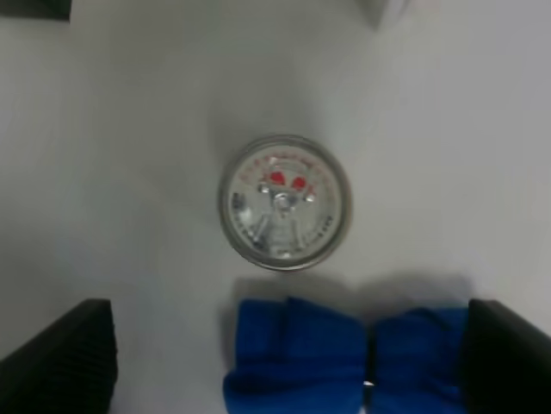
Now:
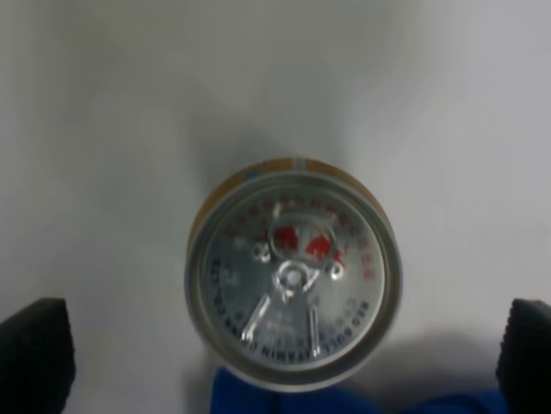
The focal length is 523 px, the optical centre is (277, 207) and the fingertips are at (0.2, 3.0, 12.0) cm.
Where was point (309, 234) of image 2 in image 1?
[292, 175]
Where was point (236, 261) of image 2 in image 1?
[247, 194]
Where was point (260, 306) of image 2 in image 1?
[264, 221]
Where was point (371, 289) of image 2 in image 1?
[332, 208]
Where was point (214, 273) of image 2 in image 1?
[235, 202]
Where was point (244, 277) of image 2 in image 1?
[253, 203]
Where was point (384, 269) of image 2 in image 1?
[340, 195]
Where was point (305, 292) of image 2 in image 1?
[291, 211]
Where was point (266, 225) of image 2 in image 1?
[265, 171]
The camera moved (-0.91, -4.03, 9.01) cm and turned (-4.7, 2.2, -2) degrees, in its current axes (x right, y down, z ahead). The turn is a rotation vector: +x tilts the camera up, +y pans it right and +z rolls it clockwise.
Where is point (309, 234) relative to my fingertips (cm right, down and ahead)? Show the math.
In image 1: (292, 175)
Lens distortion: small
Corrected for the turn = (292, 175) rotated by (4.7, -2.2, 2) degrees = (274, 132)
Disparity in y = 132 - 234 = -102 px
Pixels from centre = 132 - 207 = -75 px
Depth = (focal length * move down - pixels from centre * move ahead) / disparity = (523 * (-4.03) - (-75) * 9.01) / (-102) = (-2107.69 - (-675.75)) / (-102) = -1431.94 / (-102) = 14.0 cm
Right of the camera = (x - centre x) * depth / focal length = (309 - 277) * 14.0 / 523 = 0.9 cm
Down from the camera = (y - centre y) * depth / focal length = (234 - 207) * 14.0 / 523 = 0.7 cm
Offset = (right, down, depth) - fingertips = (0.9, 0.7, 14.0) - (0.2, 3.0, 12.0) = (0.7, -2.3, 2.0) cm
Between the fingers? no
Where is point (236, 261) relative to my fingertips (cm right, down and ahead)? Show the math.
In image 1: (247, 194)
Lens distortion: small
Corrected for the turn = (247, 194) rotated by (4.7, -2.2, 2) degrees = (228, 149)
Disparity in y = 149 - 261 = -112 px
Pixels from centre = 149 - 207 = -58 px
Depth = (focal length * move down - pixels from centre * move ahead) / disparity = (523 * (-4.03) - (-58) * 9.01) / (-112) = (-2107.69 - (-522.58)) / (-112) = -1585.11 / (-112) = 14.2 cm
Right of the camera = (x - centre x) * depth / focal length = (236 - 277) * 14.2 / 523 = -1.1 cm
Down from the camera = (y - centre y) * depth / focal length = (261 - 207) * 14.2 / 523 = 1.5 cm
Offset = (right, down, depth) - fingertips = (-1.1, 1.5, 14.2) - (0.2, 3.0, 12.0) = (-1.3, -1.5, 2.2) cm
Between the fingers? no
